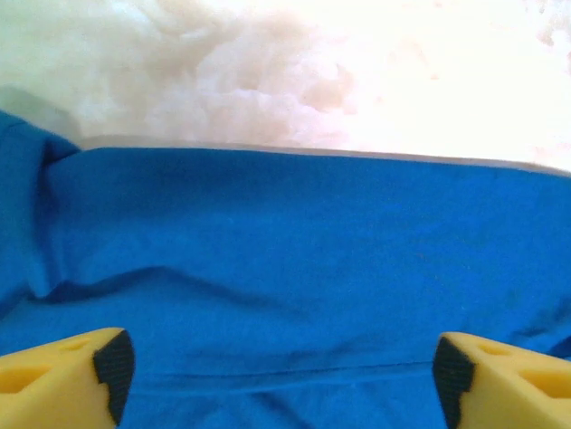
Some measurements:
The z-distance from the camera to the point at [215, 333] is 18.2 centimeters.
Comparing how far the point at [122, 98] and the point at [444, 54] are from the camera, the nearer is the point at [122, 98].
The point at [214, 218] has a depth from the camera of 18.4 centimeters.
